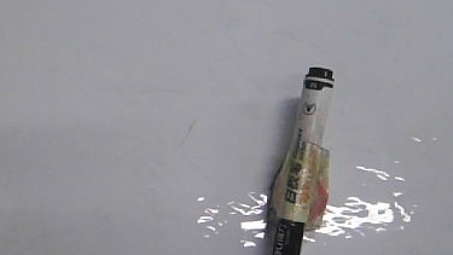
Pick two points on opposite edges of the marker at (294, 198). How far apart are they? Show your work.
Actual size ≈ 2.0 cm
Opposite edges: (273, 194), (313, 202)
Apparent size = sqrt((313 - 273)^2 + (202 - 194)^2) = 41 px
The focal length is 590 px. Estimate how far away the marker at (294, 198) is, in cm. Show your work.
Distance from the camera = focal length * actual size / apparent size = 590 * 2.0 / 41 = 28.8 cm
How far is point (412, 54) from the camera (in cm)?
33.6
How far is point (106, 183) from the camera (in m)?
0.32
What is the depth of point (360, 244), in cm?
32.6
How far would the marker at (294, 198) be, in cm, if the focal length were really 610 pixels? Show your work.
Distance from the camera = focal length * actual size / apparent size = 610 * 2.0 / 41 = 29.8 cm
